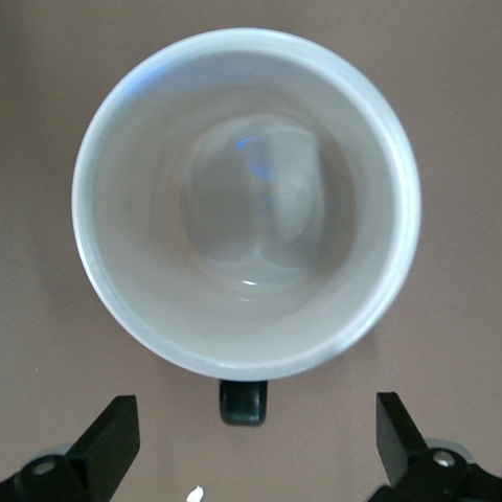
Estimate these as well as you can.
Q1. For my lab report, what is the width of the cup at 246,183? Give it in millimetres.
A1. ~97 mm

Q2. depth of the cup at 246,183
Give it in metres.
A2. ~0.191 m

